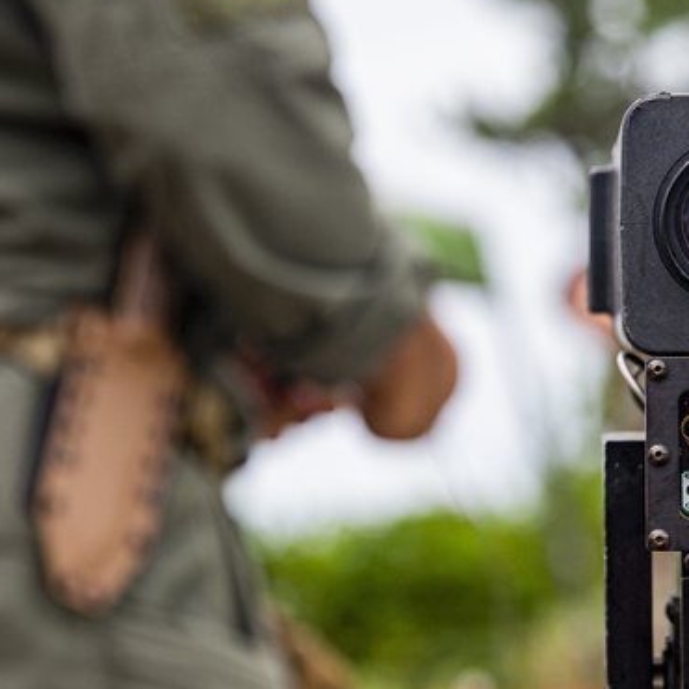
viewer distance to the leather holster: 1.66 m
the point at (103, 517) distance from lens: 1.63 m
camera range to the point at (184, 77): 1.62 m
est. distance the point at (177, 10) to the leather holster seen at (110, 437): 0.24 m
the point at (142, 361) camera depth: 1.69 m
